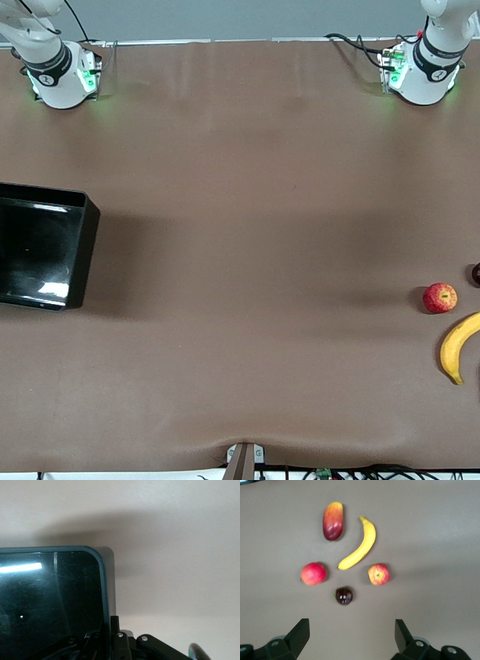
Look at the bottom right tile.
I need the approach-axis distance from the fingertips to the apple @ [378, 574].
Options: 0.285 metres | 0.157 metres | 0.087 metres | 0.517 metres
0.285 metres
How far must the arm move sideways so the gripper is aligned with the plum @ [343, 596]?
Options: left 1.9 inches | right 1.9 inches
left 1.9 inches
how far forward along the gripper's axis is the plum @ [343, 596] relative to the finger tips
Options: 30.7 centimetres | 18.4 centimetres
30.7 centimetres
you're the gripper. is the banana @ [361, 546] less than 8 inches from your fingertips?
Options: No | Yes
No
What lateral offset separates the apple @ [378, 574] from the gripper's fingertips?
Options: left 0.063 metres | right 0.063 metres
right 0.063 metres
